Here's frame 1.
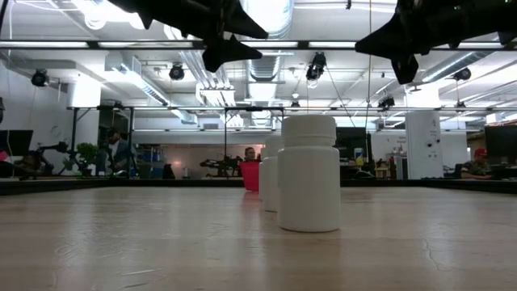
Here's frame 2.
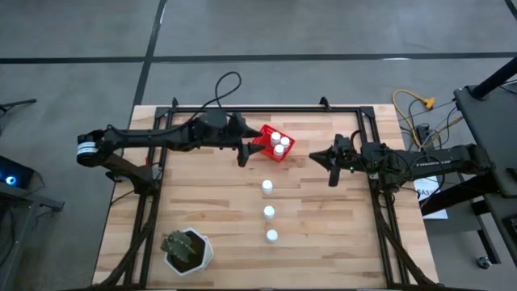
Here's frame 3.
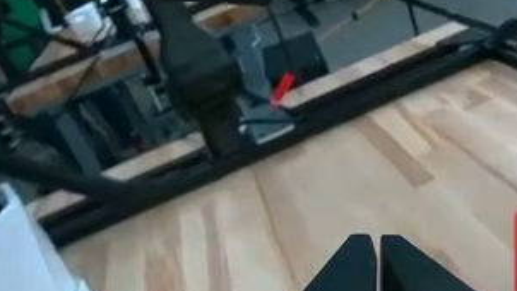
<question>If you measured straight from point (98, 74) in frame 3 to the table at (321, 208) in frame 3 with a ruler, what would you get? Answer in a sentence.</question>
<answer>I get 1.26 m.</answer>
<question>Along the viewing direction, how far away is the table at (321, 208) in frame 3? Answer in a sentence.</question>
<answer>I'd say 0.57 m.</answer>
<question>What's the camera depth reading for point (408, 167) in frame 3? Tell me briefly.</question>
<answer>Estimated at 0.57 m.</answer>
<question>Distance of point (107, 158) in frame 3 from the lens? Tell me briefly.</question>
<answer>Looks like 1.91 m.</answer>
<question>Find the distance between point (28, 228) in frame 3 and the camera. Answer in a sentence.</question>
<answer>I'd estimate 0.51 m.</answer>
